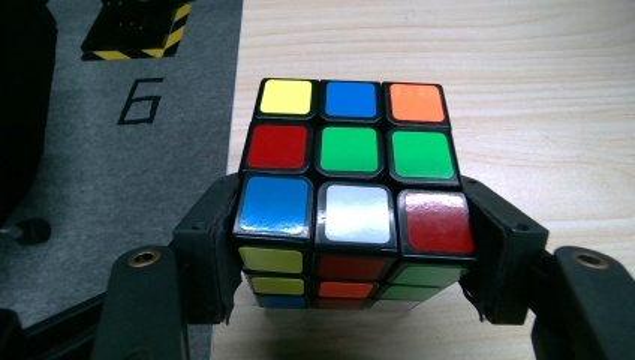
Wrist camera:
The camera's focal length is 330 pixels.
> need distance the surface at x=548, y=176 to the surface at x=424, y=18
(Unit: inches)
The distance is about 5.1in.
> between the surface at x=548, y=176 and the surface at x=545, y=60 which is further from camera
The surface at x=545, y=60, by depth.
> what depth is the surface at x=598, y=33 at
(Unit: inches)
Somewhere near 8.1in.
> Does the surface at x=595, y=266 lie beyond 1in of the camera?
Yes.
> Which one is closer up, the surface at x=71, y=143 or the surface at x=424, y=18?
Looks like the surface at x=424, y=18.
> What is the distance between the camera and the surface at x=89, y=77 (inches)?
44.3in.
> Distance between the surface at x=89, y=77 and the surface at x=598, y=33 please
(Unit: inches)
Around 53.8in, point to point.
